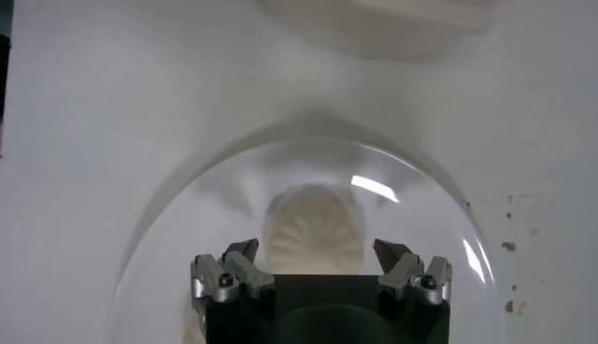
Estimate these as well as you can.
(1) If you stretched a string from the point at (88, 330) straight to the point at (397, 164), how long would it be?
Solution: 287 mm.
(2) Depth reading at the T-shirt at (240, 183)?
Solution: Not found.
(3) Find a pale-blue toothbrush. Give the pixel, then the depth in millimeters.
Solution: Not in frame.
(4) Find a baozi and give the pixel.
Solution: (313, 230)
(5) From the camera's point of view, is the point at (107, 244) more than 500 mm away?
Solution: Nope.
